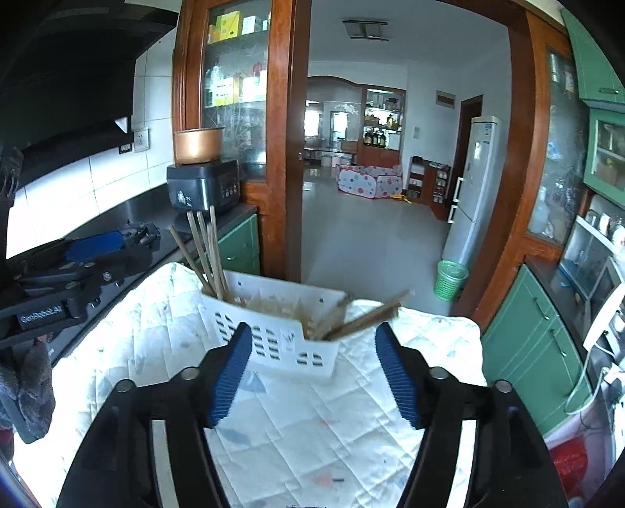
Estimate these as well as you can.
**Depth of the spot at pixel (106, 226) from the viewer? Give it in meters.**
The spot at pixel (106, 226) sits about 0.744 meters away.

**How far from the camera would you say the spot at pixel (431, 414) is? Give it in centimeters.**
That's 6.1 centimeters.

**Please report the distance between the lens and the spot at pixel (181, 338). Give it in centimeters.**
Close to 39.6 centimeters.

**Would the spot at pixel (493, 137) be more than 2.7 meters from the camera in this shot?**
No.

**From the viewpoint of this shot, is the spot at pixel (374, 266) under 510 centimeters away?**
Yes.

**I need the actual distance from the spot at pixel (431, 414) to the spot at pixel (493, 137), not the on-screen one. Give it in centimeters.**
Just about 189.6 centimeters.

